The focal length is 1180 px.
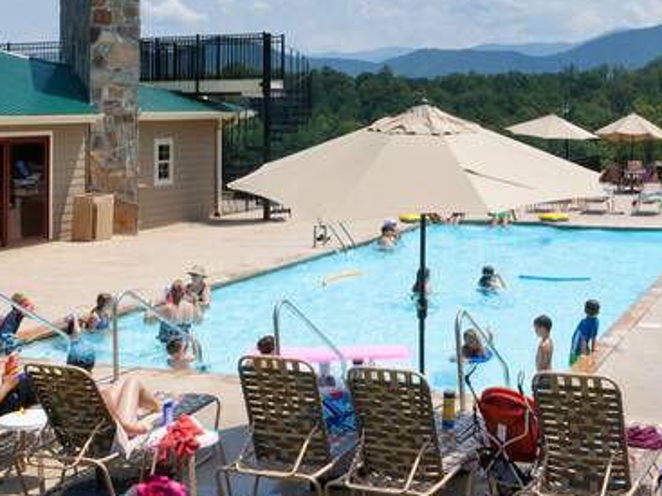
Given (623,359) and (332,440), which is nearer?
(332,440)

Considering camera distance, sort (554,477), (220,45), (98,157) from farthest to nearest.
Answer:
(220,45) > (98,157) > (554,477)

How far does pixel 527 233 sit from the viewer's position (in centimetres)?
2661

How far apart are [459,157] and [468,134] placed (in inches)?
24.8

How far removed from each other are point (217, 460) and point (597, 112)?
6233 cm

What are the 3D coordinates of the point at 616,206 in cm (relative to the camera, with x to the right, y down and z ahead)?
(738, -108, 3001)

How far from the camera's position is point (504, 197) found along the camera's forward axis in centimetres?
822

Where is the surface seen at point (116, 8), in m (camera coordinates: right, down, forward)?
(-4.43, -4.98, 24.92)

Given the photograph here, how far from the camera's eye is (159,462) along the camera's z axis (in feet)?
24.3

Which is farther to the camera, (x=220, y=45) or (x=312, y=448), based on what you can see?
(x=220, y=45)

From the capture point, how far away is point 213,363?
1450cm

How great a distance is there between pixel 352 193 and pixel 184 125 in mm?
19001

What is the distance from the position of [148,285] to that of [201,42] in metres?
13.2

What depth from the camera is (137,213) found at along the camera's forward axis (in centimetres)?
2447

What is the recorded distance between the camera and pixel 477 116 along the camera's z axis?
6434cm

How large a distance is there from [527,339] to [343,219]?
8744 mm

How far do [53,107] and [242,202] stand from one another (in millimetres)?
8520

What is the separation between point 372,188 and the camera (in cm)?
843

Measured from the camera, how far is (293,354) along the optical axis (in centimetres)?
998

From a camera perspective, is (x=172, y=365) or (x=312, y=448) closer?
(x=312, y=448)

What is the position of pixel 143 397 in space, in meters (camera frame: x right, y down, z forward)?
(-1.28, 1.03, 8.21)

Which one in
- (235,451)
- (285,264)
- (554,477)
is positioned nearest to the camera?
(554,477)

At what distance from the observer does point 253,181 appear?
30.5 ft
